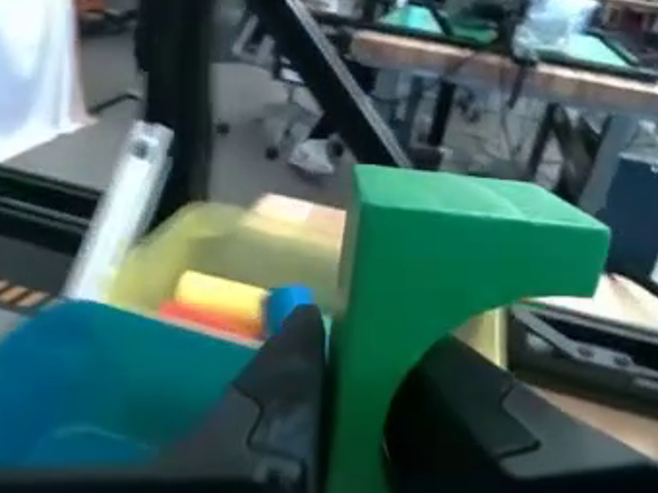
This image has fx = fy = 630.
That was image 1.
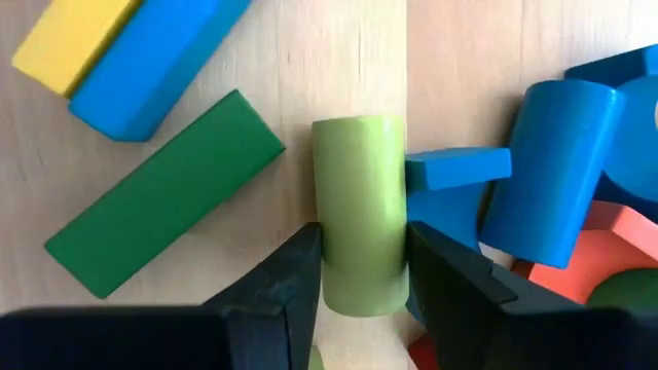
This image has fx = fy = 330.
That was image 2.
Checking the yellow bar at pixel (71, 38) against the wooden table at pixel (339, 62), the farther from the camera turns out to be the wooden table.
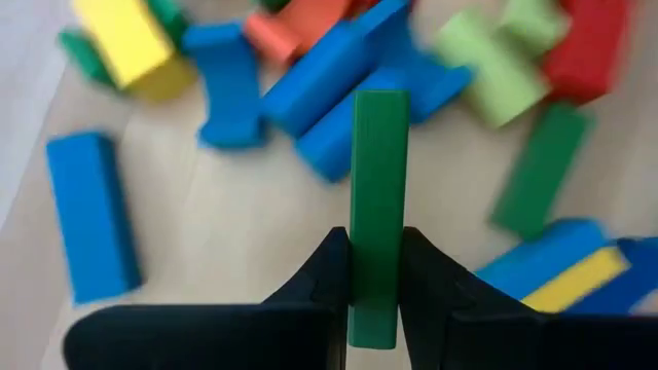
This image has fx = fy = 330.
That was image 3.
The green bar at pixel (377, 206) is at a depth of 8.9 cm.
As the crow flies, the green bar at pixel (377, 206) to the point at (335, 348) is 4.4 cm.
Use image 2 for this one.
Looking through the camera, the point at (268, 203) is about 11.5 cm away.
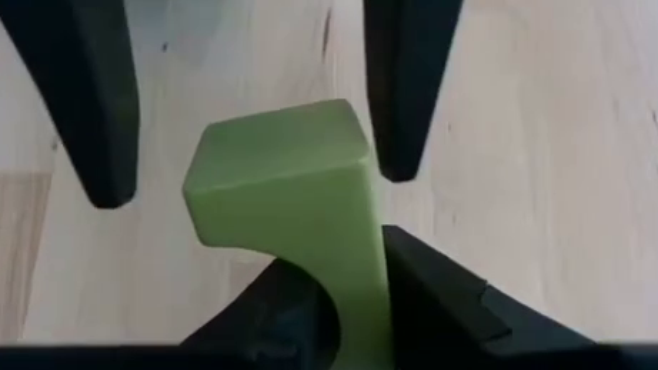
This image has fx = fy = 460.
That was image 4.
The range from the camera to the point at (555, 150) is 23.3 cm.
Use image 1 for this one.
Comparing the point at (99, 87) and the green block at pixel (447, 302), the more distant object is the point at (99, 87).
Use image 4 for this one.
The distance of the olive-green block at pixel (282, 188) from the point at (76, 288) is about 18.0 cm.
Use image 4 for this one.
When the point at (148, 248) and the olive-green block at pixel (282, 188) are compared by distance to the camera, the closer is the olive-green block at pixel (282, 188).
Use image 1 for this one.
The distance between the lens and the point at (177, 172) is 38.3 cm.
